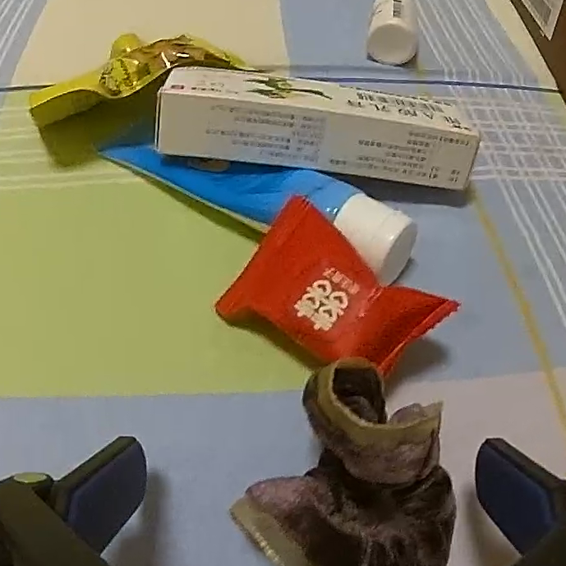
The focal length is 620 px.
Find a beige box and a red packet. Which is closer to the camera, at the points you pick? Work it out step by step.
Beige box: pixel (258, 117), depth ≈ 22.3 cm
Red packet: pixel (304, 281), depth ≈ 19.2 cm
Comparison: 19.2 < 22.3
Answer: red packet
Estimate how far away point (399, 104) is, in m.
0.24
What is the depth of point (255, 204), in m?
0.22
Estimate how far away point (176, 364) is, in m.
0.20
